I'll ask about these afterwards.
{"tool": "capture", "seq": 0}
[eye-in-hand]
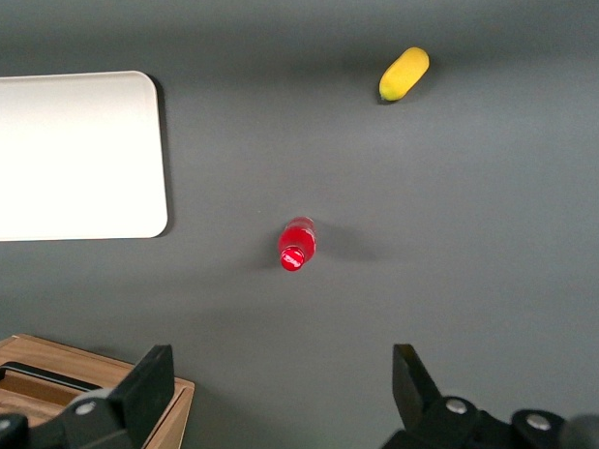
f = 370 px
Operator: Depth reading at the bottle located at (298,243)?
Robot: around 0.466 m
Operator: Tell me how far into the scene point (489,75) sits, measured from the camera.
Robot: around 0.568 m
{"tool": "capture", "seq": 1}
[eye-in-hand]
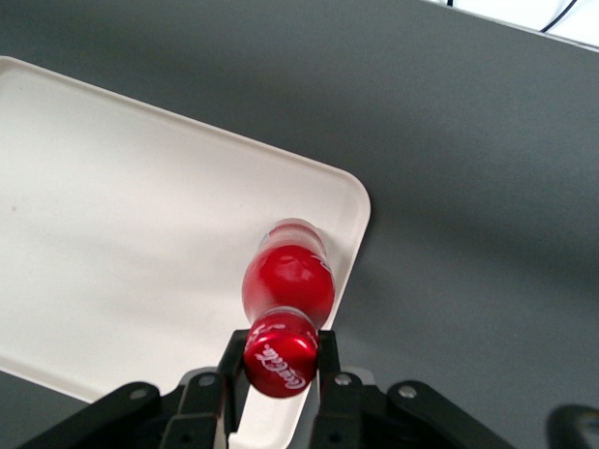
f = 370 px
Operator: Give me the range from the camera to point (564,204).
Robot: around 0.327 m
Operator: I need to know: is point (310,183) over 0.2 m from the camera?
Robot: yes
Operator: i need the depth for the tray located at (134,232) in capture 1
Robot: around 0.339 m
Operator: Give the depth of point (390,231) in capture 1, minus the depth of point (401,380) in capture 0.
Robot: 0.208 m
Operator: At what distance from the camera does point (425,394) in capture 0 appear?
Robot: around 0.103 m
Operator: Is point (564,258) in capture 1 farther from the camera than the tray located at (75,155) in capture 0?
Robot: no
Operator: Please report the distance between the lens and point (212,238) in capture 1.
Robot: around 0.337 m
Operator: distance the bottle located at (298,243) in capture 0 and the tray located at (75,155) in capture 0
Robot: around 0.425 m
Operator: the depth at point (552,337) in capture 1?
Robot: around 0.327 m
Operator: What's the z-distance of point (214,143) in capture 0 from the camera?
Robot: around 0.605 m
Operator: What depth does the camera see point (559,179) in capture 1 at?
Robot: around 0.327 m
